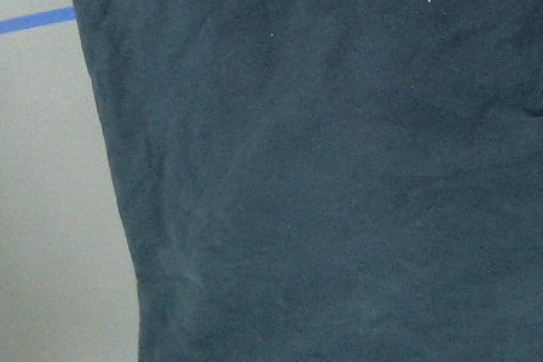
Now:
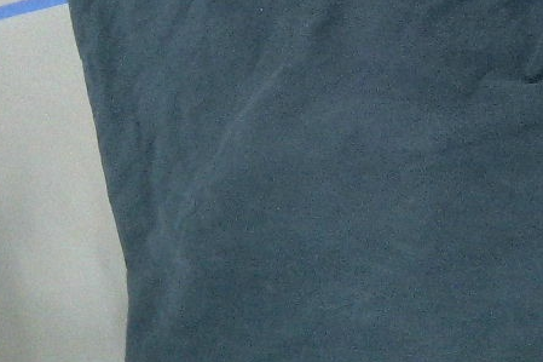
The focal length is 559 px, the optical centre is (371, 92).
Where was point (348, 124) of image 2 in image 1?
[358, 149]
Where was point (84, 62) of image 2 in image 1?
[93, 80]
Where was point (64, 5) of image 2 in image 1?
[68, 23]
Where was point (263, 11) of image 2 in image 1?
[274, 37]
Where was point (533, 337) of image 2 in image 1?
[533, 352]
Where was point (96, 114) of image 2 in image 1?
[105, 132]
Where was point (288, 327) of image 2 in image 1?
[298, 340]
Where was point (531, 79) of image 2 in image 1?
[535, 113]
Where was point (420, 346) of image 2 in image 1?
[425, 359]
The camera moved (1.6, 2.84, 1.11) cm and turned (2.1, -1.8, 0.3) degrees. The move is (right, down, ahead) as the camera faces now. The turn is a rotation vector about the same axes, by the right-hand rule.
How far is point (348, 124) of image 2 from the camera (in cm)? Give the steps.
In image 1: (358, 149)
Lens distortion: small
Corrected for the turn = (358, 149) rotated by (-2.1, 1.8, -0.3) degrees = (376, 170)
Parallax in y = 170 - 124 = 46 px
Pixels from centre = 170 - 92 = 78 px
Depth = (focal length * move down - pixels from centre * move ahead) / parallax = (559 * 2.84 - 78 * 1.11) / 46 = (1587.56 - 86.58) / 46 = 1500.98 / 46 = 32.6 cm
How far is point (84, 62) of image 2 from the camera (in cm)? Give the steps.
In image 1: (93, 80)
Lens distortion: small
Corrected for the turn = (93, 80) rotated by (-2.1, 1.8, -0.3) degrees = (115, 102)
Parallax in y = 102 - 62 = 40 px
Pixels from centre = 102 - 92 = 10 px
Depth = (focal length * move down - pixels from centre * move ahead) / parallax = (559 * 2.84 - 10 * 1.11) / 40 = (1587.56 - 11.1) / 40 = 1576.46 / 40 = 39.4 cm
